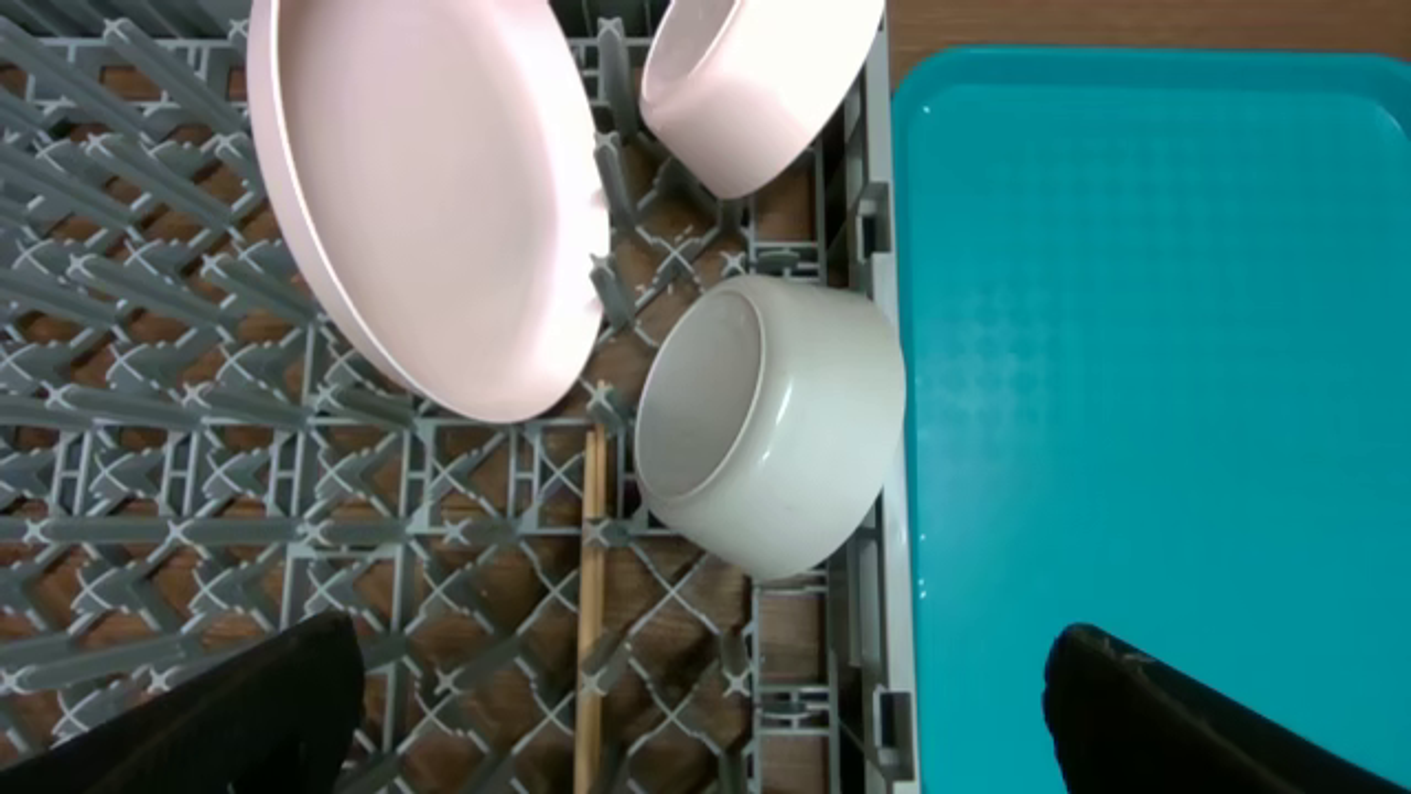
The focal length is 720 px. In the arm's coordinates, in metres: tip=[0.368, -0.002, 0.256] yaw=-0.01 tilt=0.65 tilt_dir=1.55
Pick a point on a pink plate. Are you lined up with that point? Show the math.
Pink plate: at (424, 117)
Spot straight below the gripper: (701, 570)
Offset right in the image ≈ -0.103 m
Offset up in the image ≈ 0.164 m
Image right, in the arm's axes = (cos(yaw), sin(yaw)) = (cos(-0.01), sin(-0.01)) = (1.000, -0.010)
Image up, in the arm's axes = (-sin(yaw), cos(yaw)) = (0.010, 1.000)
Move = offset right × image right + offset up × image up = -0.103 × (1.000, -0.010) + 0.164 × (0.010, 1.000) = (-0.101, 0.165) m
Goal = tip + move = (0.368, -0.002) + (-0.101, 0.165) = (0.267, 0.163) m
Length of the move = √((-0.101)² + 0.165²) = 0.193 m
Lined up (within 0.02 m)? 0.193 ≥ 0.02, so no
